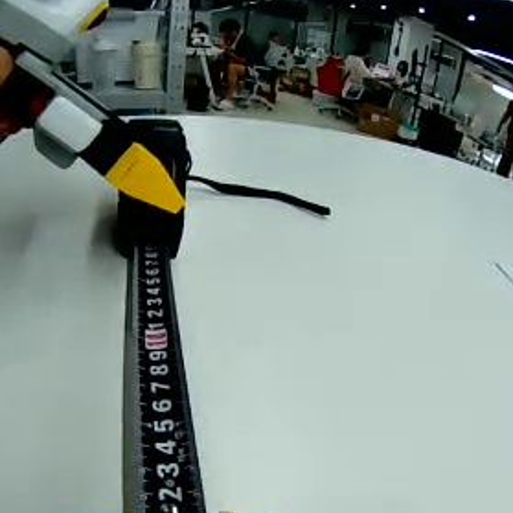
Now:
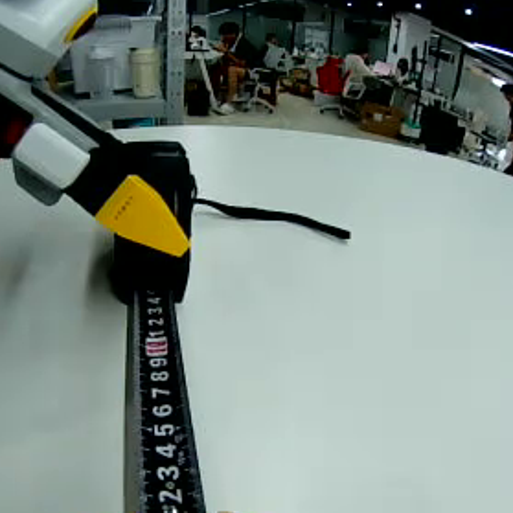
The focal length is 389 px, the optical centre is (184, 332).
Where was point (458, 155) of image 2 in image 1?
[454, 157]
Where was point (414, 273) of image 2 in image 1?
[392, 249]
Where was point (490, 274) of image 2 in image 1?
[467, 256]
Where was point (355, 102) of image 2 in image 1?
[354, 102]
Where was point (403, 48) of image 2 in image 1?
[404, 51]
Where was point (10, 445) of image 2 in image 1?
[16, 373]
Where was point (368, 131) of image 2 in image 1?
[365, 131]
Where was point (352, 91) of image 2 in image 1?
[351, 91]
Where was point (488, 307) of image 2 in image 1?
[462, 283]
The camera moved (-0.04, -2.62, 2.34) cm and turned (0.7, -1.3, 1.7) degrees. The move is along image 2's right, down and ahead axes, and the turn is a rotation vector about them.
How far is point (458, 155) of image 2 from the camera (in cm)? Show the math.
Same point in image 1: (454, 157)
Lens distortion: too large to triangulate
Depth ≈ 349.1 cm
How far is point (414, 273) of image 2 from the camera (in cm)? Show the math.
Same point in image 1: (392, 249)
Lens distortion: too large to triangulate
Depth ≈ 26.8 cm
